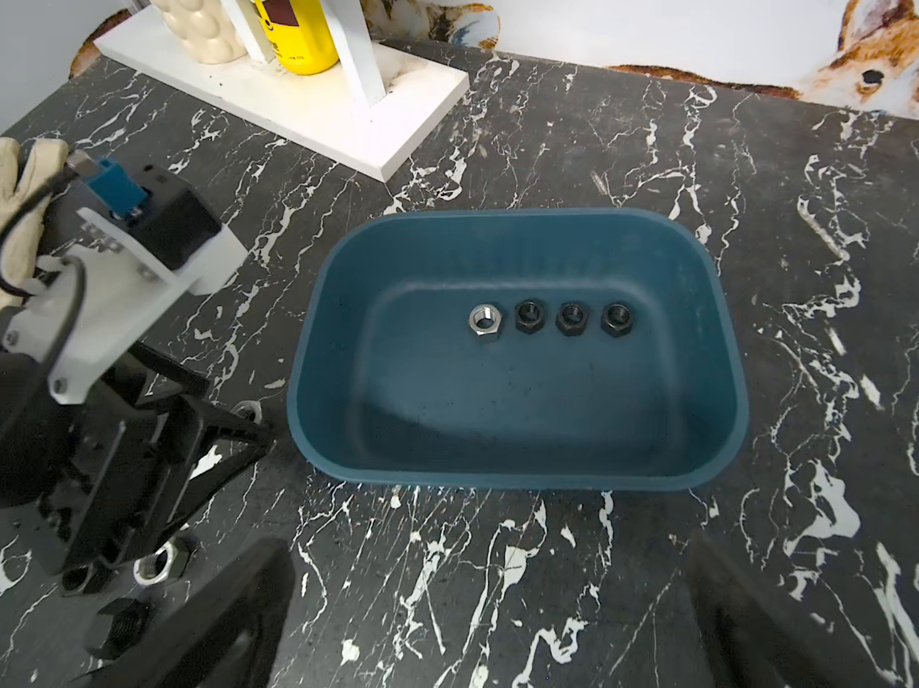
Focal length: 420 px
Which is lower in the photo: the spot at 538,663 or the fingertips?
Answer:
In the photo, the spot at 538,663 appears lower than the fingertips.
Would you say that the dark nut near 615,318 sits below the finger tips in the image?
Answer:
No.
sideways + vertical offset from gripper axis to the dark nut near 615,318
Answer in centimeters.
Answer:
Shift 8.8cm right and 5.0cm down.
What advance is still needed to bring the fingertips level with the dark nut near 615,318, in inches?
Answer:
Approximately 8.3in.
